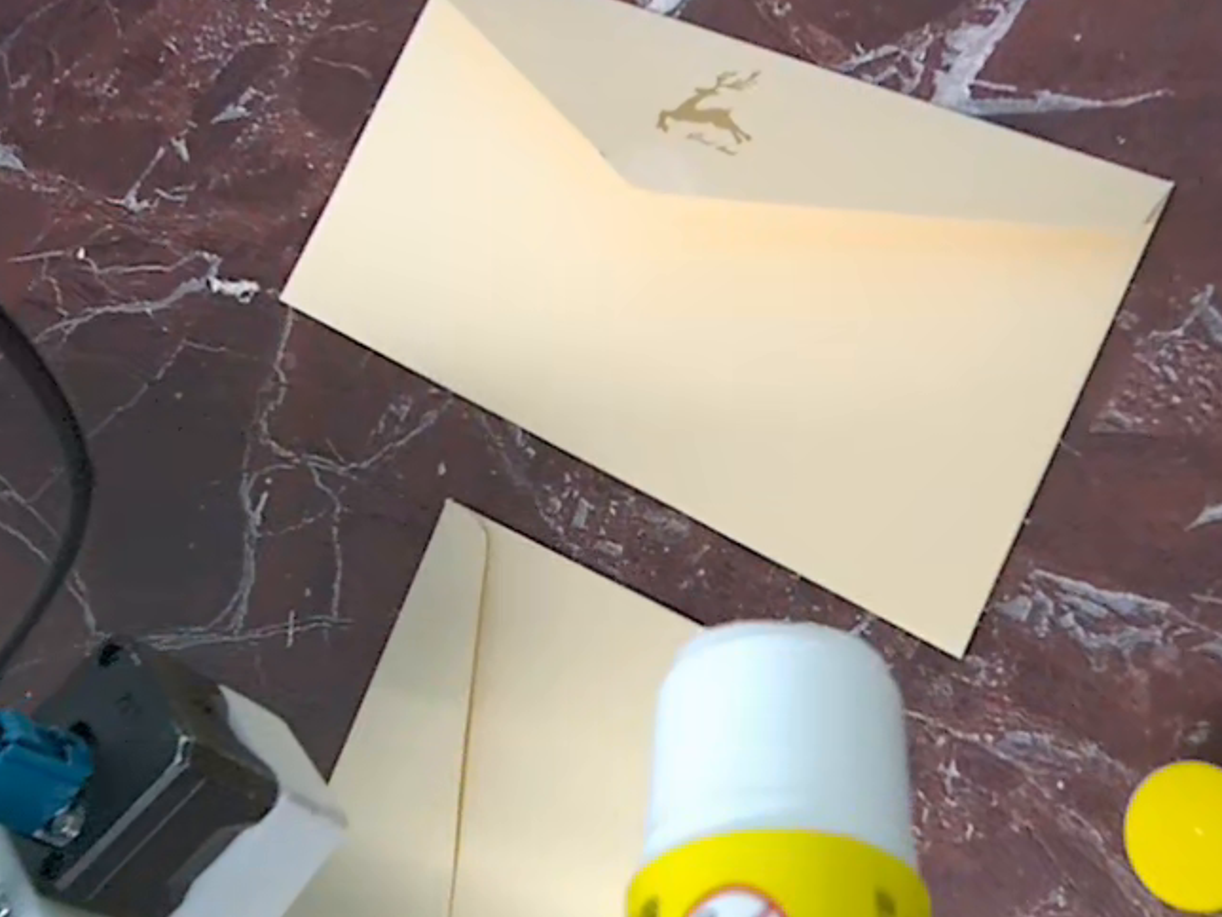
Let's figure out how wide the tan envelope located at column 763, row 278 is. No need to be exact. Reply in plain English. The real width of the tan envelope located at column 763, row 278 is roughly 11 cm.
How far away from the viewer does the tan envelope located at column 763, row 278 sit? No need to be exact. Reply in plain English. The estimated depth of the tan envelope located at column 763, row 278 from the camera is 32 cm.
